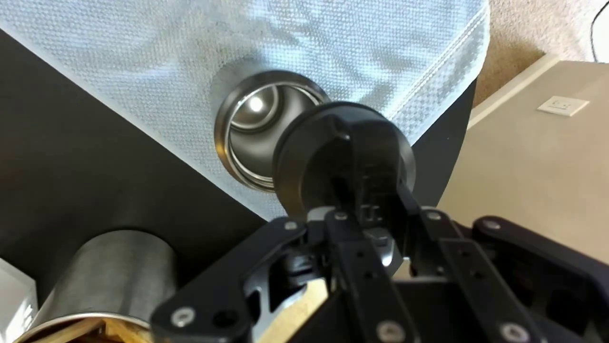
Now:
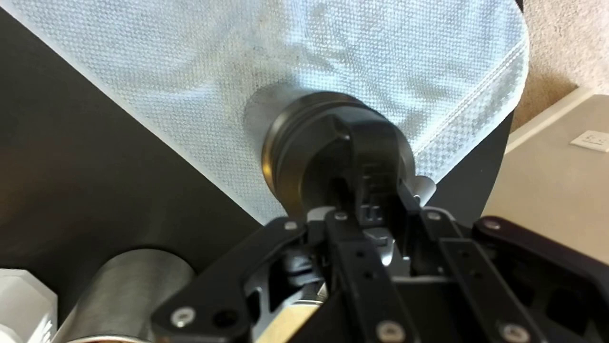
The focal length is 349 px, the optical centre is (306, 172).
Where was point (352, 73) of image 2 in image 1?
[318, 46]
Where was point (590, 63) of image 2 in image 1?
[556, 30]
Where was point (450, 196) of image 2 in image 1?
[419, 165]
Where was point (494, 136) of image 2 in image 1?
[458, 104]
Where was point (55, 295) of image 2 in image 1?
[33, 280]
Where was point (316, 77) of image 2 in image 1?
[282, 51]
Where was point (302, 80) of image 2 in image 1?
[267, 55]
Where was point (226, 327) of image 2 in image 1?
on the gripper
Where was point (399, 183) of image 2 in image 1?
on the gripper
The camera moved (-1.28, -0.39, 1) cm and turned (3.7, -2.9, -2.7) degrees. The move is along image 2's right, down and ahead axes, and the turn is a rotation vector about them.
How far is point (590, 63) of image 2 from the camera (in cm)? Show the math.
Same point in image 1: (556, 30)
Lens distortion: small
With the camera's turn undone = (556, 30) rotated by (-3.7, 2.9, 2.7) degrees = (584, 63)
Parallax in x = 584 − 590 = -6 px, too small to triangulate
Depth ≈ 131.0 cm
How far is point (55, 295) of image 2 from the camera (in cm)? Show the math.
Same point in image 1: (33, 280)
Lens distortion: small
With the camera's turn undone = (33, 280) rotated by (-3.7, 2.9, 2.7) degrees = (50, 288)
Parallax in y = 288 − 295 = -7 px, too small to triangulate
Depth ≈ 41.1 cm
